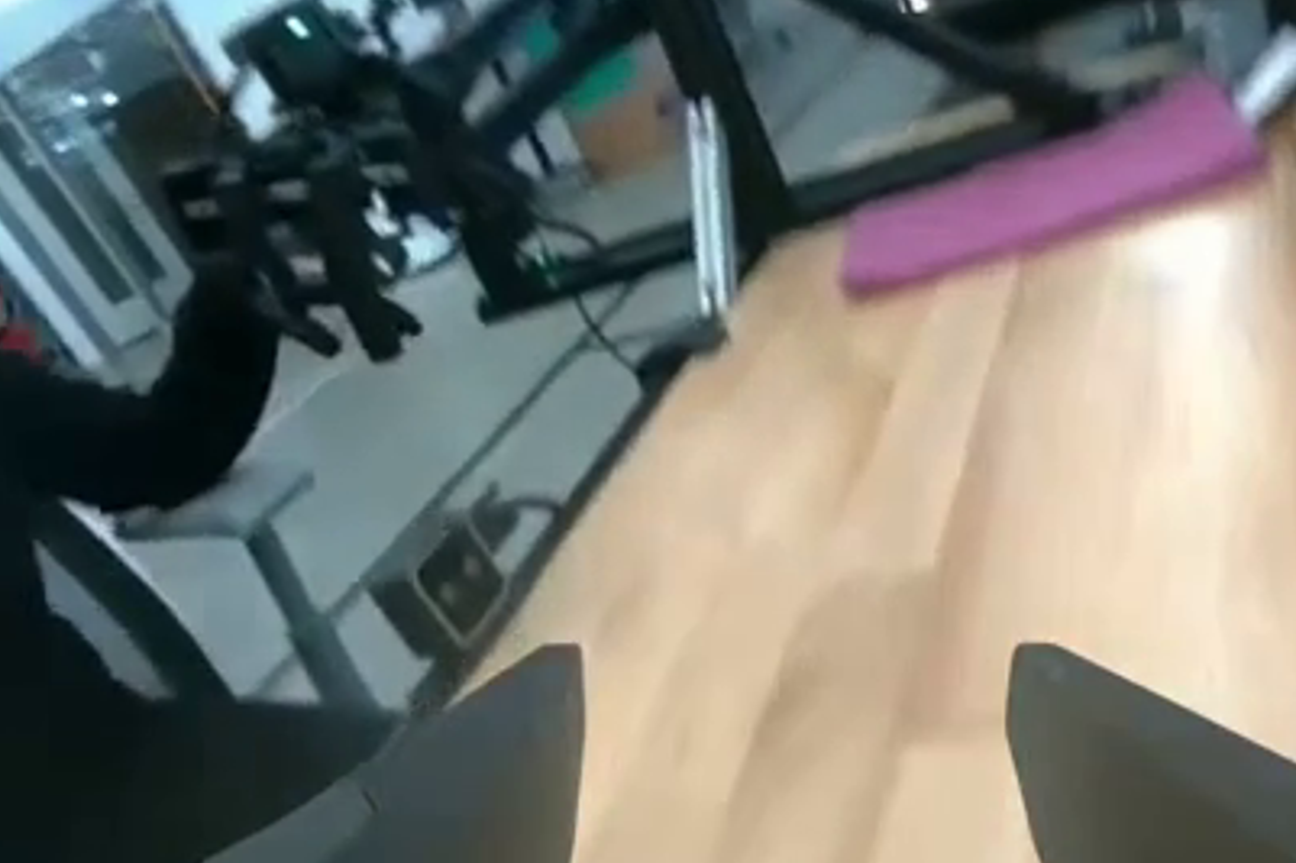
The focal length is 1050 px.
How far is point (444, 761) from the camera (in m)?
0.077
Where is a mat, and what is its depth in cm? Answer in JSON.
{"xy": [1061, 179], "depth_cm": 60.4}
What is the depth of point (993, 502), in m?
0.386
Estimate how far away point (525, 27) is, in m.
0.861
